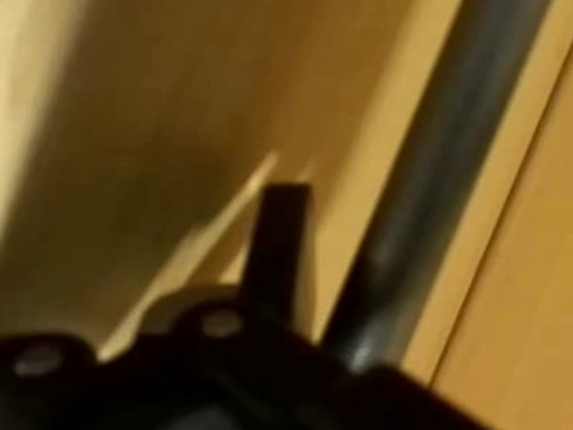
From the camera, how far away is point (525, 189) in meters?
0.369

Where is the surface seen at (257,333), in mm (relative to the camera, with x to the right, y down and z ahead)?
(-3, 13, 115)

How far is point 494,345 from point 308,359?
25.6 cm

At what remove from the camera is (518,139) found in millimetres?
372

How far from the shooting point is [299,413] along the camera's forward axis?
9.5cm

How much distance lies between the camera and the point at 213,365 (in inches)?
4.35

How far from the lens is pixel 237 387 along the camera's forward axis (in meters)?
0.106

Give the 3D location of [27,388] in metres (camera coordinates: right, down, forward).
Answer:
(-0.025, 0.017, 0.107)

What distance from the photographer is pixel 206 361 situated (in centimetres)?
11.1

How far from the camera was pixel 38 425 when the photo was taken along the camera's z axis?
0.332 feet

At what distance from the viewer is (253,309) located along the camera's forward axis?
119 millimetres

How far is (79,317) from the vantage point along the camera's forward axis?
0.139 meters

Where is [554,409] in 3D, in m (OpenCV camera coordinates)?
(0.083, 0.060, 0.314)
